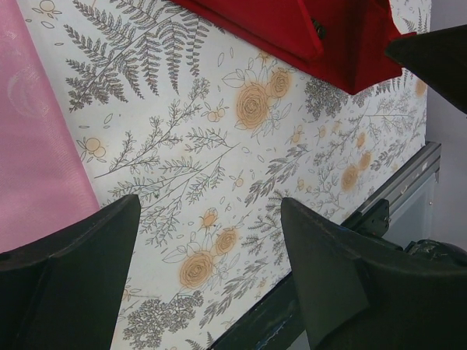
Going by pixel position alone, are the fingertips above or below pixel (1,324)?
Above.
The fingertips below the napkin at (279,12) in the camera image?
Yes.
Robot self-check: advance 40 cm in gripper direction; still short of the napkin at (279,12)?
No.
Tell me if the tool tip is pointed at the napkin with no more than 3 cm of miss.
No.
